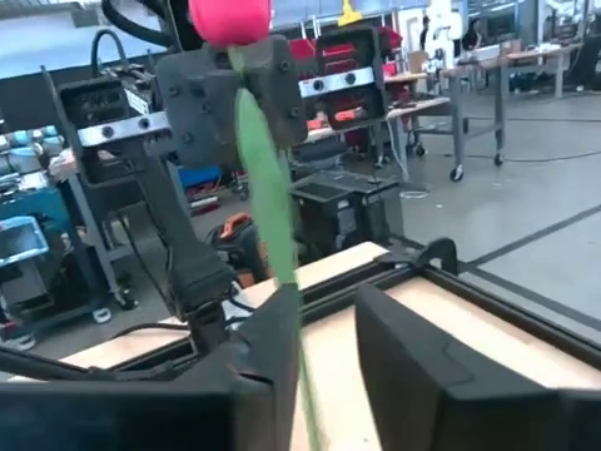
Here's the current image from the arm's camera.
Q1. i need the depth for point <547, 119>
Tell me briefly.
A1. Roughly 495 centimetres.

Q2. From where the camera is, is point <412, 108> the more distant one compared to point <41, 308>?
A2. yes

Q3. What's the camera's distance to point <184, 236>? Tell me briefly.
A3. About 54 centimetres from the camera.

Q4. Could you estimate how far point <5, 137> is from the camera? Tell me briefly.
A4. It's roughly 210 centimetres from the lens.

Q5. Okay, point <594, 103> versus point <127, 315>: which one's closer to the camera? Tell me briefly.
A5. Point <127, 315> is the nearer one.

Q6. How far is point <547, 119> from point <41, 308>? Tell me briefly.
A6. Around 552 centimetres.

